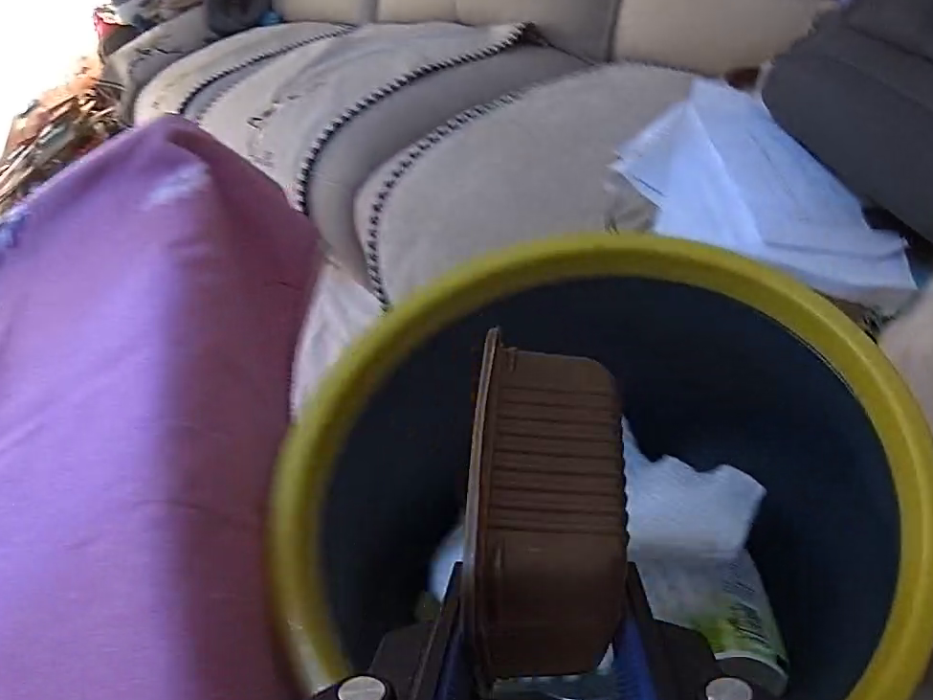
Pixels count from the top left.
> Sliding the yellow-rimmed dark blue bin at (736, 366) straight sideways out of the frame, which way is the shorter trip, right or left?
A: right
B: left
A: right
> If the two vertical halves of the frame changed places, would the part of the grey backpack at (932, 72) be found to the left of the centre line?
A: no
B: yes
B: yes
